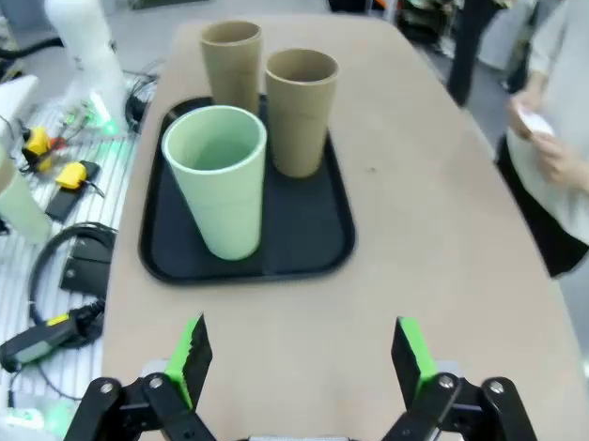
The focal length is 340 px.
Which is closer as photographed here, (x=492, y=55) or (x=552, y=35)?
(x=552, y=35)

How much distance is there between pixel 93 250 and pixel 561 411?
0.765 m

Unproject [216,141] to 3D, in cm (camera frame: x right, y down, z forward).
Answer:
(-7.8, -8.0, 32.7)

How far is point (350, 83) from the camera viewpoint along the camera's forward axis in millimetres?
619

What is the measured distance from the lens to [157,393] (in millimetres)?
87

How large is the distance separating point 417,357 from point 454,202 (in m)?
0.416

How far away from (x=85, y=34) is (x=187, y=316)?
24.04 inches

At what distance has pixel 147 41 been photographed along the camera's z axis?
2.404 m

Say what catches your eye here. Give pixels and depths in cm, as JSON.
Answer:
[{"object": "mint cup", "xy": [221, 176], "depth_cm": 25.9}]

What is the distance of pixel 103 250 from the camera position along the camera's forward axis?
531 millimetres

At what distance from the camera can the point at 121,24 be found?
8.703 ft

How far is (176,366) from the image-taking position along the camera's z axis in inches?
4.06

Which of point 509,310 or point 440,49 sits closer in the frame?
point 509,310

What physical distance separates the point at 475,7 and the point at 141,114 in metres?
1.777

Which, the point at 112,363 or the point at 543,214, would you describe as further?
the point at 543,214

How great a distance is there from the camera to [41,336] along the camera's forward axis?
0.402m

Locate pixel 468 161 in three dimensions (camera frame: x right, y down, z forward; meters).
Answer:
(0.293, -0.101, 0.517)

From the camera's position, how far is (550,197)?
0.538 m
